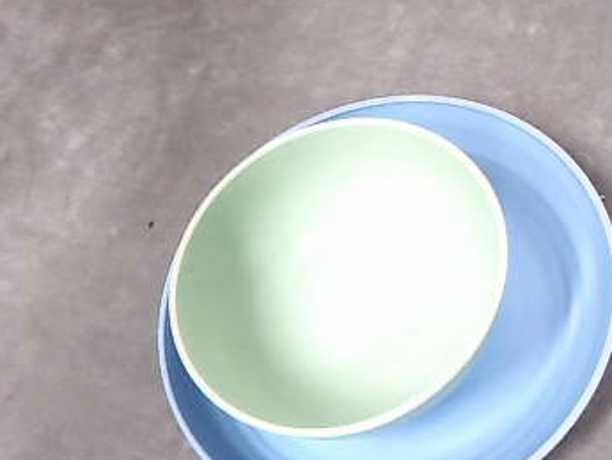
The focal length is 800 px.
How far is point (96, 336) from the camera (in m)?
0.397
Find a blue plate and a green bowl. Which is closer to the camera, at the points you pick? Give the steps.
Blue plate: pixel (444, 457), depth ≈ 32.6 cm
Green bowl: pixel (337, 279), depth ≈ 37.4 cm
Depths: 32.6 < 37.4
Answer: blue plate
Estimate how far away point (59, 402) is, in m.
0.387
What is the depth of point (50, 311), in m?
0.409
